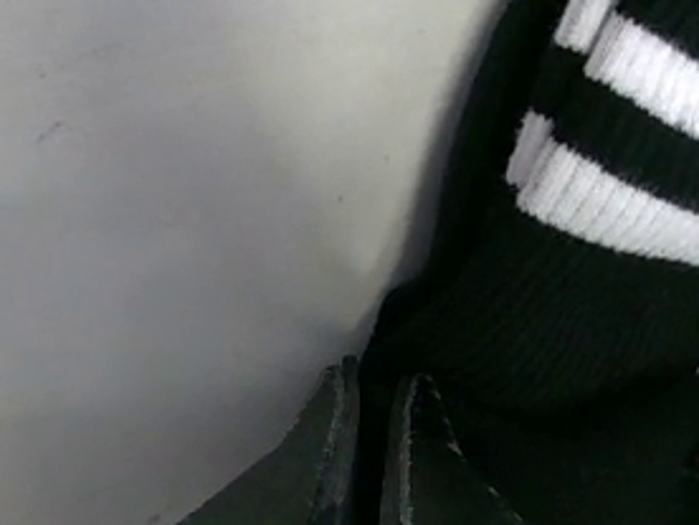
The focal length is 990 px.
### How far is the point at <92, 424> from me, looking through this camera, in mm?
Approximately 132 mm

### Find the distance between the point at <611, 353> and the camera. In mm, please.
Approximately 160 mm

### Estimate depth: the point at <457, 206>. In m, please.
Approximately 0.147 m

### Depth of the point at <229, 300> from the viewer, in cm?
Approximately 13.6 cm

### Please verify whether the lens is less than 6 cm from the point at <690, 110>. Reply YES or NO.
NO

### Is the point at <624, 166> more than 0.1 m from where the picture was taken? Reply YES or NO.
YES

